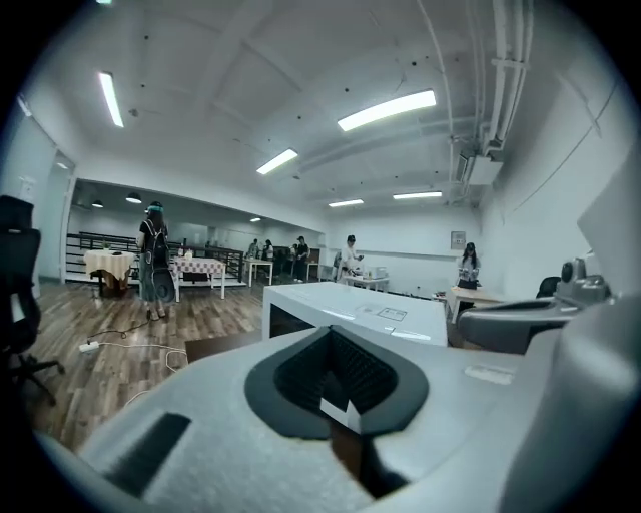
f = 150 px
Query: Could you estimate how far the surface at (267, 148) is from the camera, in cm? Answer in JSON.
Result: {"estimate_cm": 312.7}
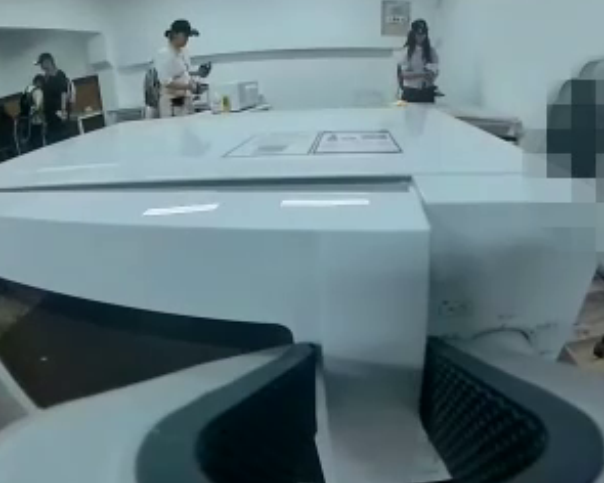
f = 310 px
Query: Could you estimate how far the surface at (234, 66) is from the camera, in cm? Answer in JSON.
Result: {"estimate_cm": 453.1}
